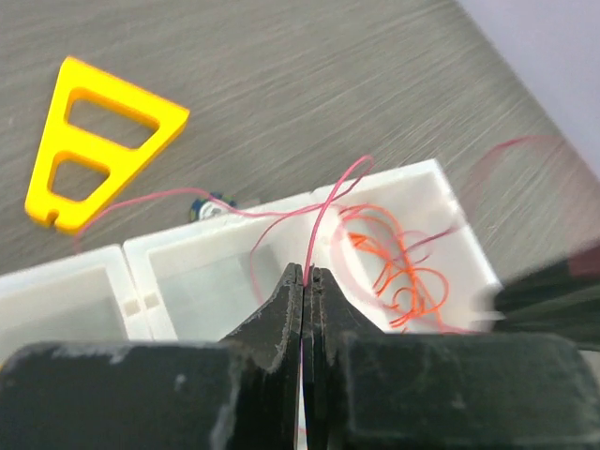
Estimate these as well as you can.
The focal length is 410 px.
Q1. What depth would a depth sensor at the camera report for the point at (393,248)?
A1. 0.368 m

Q2. farther from camera: the point at (197,133) or the point at (67,293)?
A2. the point at (197,133)

Q3. Checking: how far is the point at (331,155) from my camera right now?
A3. 0.389 m

